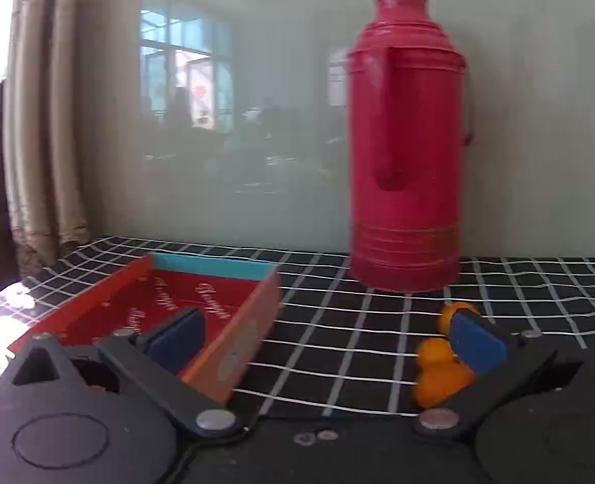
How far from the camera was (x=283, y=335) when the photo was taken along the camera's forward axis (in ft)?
1.210

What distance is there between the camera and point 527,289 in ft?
1.328

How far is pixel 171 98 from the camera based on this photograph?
625 mm

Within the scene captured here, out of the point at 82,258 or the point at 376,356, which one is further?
the point at 82,258

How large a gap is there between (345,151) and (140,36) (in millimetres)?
466

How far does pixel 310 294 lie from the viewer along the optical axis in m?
0.454

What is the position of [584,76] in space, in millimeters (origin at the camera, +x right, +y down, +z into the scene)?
(429, -247, 407)

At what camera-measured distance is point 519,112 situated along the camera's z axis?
1.511 ft

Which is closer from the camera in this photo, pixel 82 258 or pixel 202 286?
pixel 202 286

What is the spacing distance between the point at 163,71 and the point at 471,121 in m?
0.535

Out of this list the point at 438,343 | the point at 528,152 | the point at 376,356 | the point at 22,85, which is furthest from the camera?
the point at 22,85

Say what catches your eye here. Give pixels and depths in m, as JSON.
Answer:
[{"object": "oranges", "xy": [434, 371], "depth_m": 0.248}, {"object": "table", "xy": [348, 334], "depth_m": 0.363}, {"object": "box", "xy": [237, 324], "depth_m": 0.291}, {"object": "red thermos", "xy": [404, 161], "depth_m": 0.394}]

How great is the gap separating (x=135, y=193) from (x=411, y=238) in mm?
541

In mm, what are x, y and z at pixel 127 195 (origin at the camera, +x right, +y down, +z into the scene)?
(-346, -90, 711)

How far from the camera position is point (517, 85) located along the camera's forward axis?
45.0 centimetres

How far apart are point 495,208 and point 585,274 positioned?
0.173 m

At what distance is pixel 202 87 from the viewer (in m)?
0.602

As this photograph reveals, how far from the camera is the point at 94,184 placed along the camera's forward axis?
733mm
